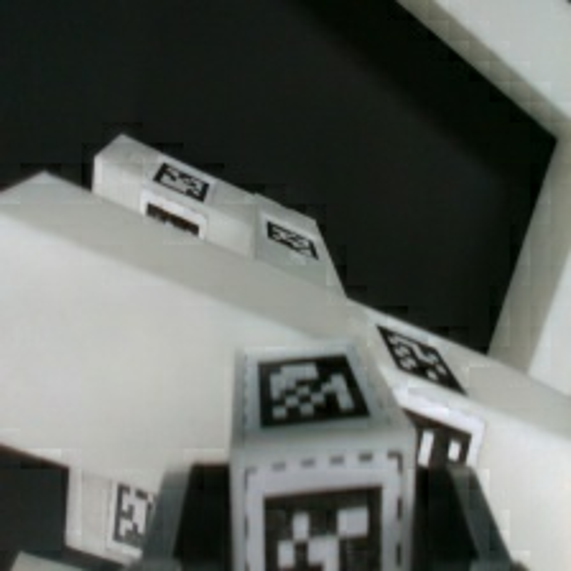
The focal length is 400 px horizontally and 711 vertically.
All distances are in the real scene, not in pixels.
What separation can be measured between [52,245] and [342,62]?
0.417ft

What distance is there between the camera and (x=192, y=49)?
0.177 metres

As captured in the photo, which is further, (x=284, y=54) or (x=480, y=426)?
(x=284, y=54)

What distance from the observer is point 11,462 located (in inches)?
7.96

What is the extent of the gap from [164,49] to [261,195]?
0.055 m

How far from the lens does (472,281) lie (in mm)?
193

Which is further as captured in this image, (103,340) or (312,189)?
(312,189)

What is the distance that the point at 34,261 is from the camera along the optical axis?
0.298 ft

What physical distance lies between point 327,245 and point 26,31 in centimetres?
14.2

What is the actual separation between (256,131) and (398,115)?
0.065 metres

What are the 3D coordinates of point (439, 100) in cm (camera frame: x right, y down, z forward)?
(6.8, -4.6, 18.2)

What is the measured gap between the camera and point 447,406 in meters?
0.105

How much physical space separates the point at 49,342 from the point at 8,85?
0.122m

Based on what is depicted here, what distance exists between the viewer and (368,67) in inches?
7.05

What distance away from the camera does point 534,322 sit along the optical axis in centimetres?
17.6

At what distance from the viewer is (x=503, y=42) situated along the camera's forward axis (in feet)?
0.492

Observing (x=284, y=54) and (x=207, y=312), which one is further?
(x=284, y=54)

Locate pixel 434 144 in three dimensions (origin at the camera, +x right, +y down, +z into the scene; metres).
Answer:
(0.066, -0.035, 0.184)

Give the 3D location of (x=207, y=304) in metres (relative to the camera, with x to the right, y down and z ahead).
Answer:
(-0.019, 0.003, 0.094)

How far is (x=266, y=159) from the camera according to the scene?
184mm

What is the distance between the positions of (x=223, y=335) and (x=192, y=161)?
10.0 centimetres
